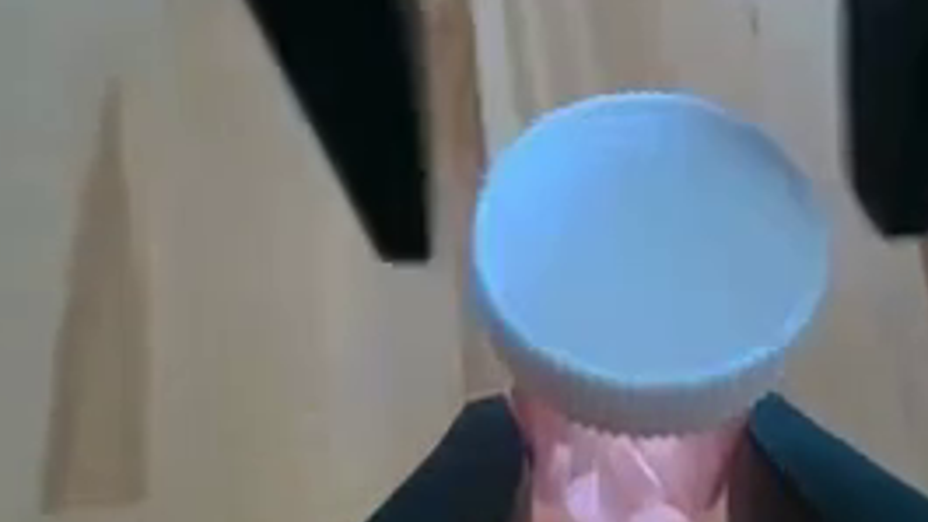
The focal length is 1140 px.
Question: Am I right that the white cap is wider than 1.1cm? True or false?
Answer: true

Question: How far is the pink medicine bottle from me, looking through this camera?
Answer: around 10cm

